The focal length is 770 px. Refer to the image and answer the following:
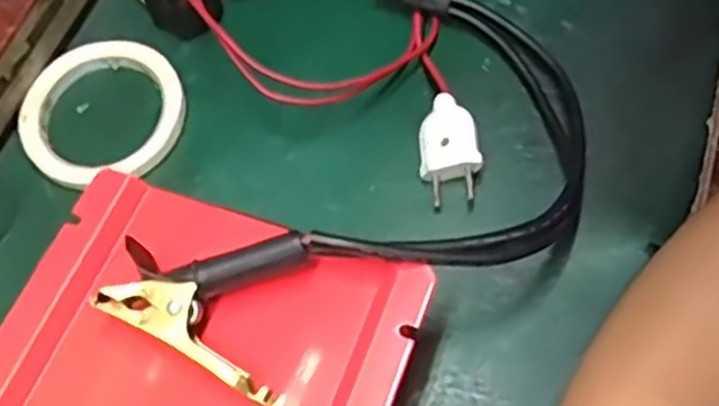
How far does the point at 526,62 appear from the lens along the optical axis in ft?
1.452

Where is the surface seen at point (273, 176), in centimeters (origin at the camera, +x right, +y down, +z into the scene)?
(-4.8, -1.5, 43.0)

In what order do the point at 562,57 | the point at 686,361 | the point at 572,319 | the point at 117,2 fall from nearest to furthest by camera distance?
the point at 686,361 → the point at 572,319 → the point at 562,57 → the point at 117,2

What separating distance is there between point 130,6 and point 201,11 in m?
0.095

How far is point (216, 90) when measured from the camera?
18.38 inches

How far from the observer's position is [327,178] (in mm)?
428

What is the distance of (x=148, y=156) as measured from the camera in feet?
1.460

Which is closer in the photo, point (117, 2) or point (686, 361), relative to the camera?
point (686, 361)

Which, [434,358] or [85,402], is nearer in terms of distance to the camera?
[85,402]

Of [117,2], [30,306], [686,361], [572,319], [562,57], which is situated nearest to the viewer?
[686,361]

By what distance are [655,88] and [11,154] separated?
1.216 feet

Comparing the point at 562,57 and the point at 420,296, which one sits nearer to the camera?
the point at 420,296

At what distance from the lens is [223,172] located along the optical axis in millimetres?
437

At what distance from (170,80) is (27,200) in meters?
0.106

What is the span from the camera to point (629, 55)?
44.3 centimetres

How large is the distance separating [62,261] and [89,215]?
2.4 cm

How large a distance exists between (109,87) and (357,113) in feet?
0.503

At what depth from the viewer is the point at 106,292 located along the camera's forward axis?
317mm

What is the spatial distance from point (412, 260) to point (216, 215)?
0.097 m

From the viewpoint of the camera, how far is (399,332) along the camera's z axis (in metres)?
0.315

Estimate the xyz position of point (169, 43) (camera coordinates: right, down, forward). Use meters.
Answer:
(-0.119, -0.099, 0.482)

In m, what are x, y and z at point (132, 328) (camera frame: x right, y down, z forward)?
(-0.093, 0.051, 0.316)

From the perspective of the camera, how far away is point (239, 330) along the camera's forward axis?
0.329m
